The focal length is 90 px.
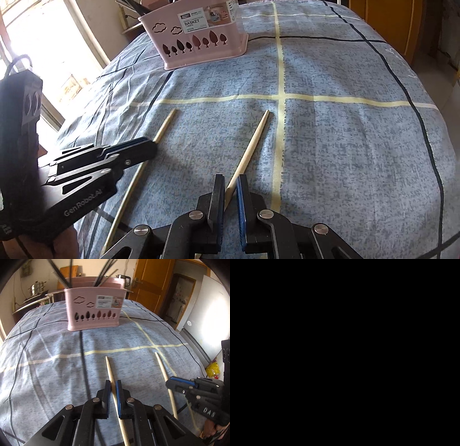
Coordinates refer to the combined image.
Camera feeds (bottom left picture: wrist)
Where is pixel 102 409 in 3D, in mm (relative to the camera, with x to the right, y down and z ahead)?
(-10, 46, 72)

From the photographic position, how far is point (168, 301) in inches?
84.15

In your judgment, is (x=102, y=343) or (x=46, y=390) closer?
(x=46, y=390)

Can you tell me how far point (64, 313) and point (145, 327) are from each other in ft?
0.946

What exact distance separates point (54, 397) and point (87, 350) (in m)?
0.102

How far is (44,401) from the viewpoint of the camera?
89 mm

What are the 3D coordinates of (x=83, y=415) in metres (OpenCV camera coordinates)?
(-0.024, 0.045, 0.058)

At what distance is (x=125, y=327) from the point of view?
236 millimetres

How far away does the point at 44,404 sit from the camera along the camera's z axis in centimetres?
8.6

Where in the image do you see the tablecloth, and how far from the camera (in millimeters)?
(43, 374), 113 millimeters

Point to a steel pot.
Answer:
(35, 288)

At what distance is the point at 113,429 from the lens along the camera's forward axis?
8.8cm

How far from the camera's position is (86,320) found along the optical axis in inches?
7.84

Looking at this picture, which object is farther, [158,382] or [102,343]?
[102,343]

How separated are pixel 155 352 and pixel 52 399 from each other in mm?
219

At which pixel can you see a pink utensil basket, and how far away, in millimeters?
[92,316], 197 millimeters

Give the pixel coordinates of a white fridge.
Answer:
(208, 316)

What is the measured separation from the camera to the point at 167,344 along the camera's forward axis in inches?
8.77

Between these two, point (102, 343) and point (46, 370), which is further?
point (102, 343)

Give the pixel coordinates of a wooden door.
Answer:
(149, 285)

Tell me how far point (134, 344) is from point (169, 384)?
4.58 inches

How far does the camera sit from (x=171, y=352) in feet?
0.669
